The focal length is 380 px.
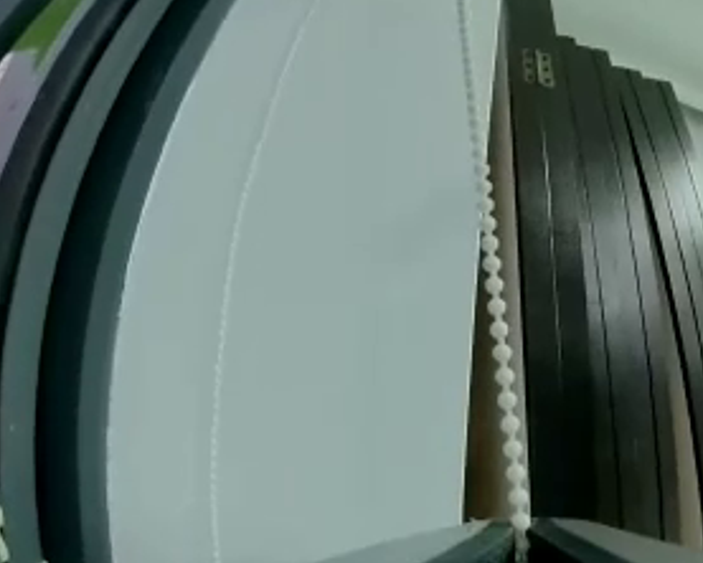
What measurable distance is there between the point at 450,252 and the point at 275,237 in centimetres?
11.9

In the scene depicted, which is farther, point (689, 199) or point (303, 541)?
point (689, 199)

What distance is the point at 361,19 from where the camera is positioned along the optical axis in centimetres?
32.5

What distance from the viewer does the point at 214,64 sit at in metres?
0.324

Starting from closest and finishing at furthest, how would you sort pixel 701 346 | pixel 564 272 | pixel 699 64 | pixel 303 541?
pixel 303 541 → pixel 564 272 → pixel 701 346 → pixel 699 64

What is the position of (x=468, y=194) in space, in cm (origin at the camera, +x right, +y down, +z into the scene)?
(8.0, -6.5, 26.9)

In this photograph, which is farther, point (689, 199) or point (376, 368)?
point (689, 199)

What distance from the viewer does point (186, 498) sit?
0.239 meters

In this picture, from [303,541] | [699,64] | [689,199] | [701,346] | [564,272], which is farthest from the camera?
[699,64]

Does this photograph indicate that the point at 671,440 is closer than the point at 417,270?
No

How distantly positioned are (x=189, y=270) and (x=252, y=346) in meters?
0.071

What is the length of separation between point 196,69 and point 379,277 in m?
0.237

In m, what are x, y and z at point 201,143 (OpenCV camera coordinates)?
(-0.116, -0.103, 0.304)

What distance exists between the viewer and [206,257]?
0.914 ft

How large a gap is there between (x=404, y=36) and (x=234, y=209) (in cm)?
20.0

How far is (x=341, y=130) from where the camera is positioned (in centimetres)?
29.4

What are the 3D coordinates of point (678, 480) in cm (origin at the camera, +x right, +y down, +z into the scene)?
(39.3, 25.2, 31.5)

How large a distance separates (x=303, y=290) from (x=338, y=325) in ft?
0.110

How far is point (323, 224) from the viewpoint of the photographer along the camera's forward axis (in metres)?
0.275

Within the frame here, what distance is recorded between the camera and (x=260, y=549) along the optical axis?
0.225m

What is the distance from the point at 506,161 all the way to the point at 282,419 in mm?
284

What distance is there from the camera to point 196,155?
0.989 feet

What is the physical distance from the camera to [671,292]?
381mm
